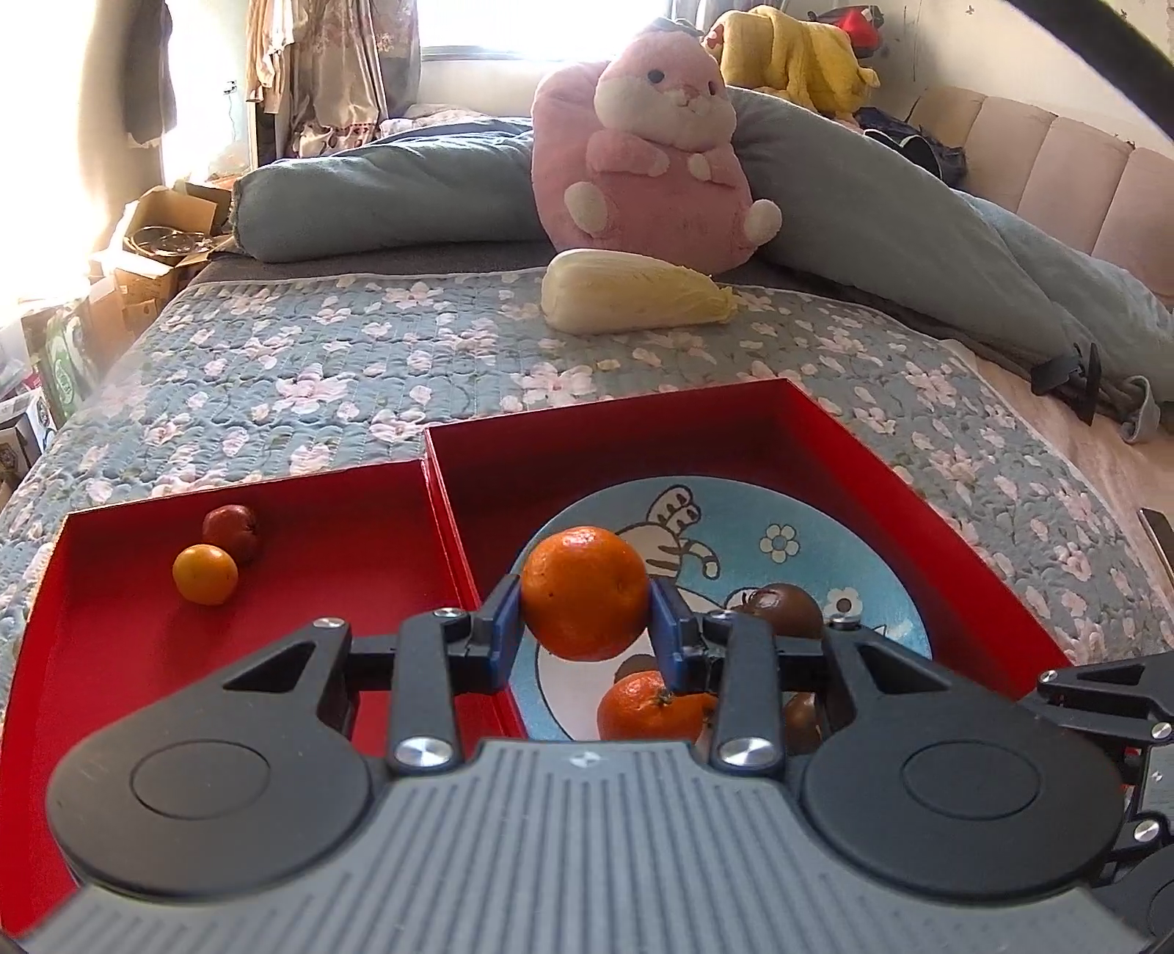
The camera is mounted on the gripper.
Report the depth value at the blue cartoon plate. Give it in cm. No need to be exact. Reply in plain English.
From where the picture was taken, the blue cartoon plate is about 30 centimetres away.
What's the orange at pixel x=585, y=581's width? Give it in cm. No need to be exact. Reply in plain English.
A gripper closing on the orange at pixel x=585, y=581 needs an opening of about 3 centimetres.
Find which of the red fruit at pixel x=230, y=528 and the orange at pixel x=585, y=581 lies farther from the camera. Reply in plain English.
Out of the red fruit at pixel x=230, y=528 and the orange at pixel x=585, y=581, the one further from the camera is the red fruit.
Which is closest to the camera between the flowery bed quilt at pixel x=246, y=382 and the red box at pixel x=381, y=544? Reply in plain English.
Of the flowery bed quilt and the red box at pixel x=381, y=544, the camera is closer to the red box.
